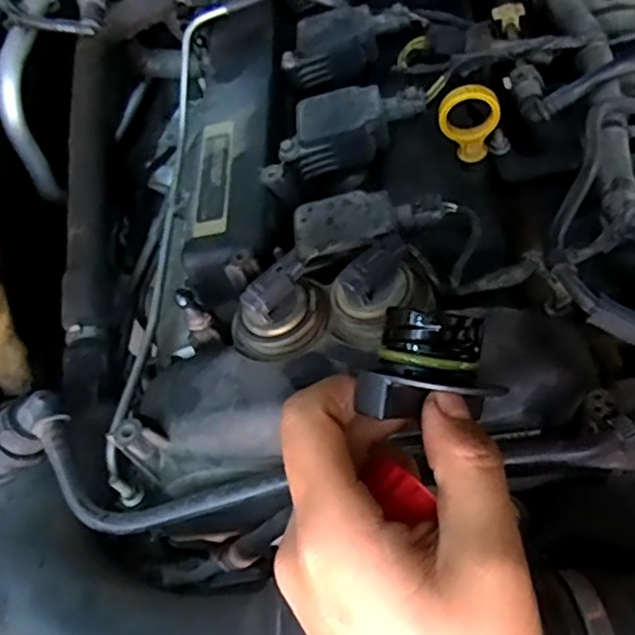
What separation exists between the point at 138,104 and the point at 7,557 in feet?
2.113

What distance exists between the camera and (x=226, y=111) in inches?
16.77

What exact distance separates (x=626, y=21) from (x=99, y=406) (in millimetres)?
442

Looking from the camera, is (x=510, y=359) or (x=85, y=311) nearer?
(x=510, y=359)

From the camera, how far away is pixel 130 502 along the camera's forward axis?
1.110 feet

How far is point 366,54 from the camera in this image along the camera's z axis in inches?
18.37

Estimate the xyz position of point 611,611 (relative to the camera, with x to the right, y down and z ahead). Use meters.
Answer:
(0.113, 0.113, 0.248)

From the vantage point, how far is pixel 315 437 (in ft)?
0.640

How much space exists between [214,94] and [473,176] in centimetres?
18.8

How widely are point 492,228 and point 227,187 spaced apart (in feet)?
0.512

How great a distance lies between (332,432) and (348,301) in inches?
4.40

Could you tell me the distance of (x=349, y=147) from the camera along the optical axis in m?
0.406

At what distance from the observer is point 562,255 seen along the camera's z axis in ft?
0.998

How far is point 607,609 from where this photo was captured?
25.0cm

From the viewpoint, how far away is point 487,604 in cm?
17.8

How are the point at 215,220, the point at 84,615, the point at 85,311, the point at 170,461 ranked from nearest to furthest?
the point at 84,615 → the point at 170,461 → the point at 215,220 → the point at 85,311

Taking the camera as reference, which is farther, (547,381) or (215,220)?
(215,220)

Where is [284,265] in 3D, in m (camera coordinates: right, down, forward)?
(-0.016, -0.025, 0.306)

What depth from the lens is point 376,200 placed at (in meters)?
0.354

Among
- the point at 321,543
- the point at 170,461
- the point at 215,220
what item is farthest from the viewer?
the point at 215,220

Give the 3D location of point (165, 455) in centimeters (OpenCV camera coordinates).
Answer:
(-7.4, 6.7, 31.4)
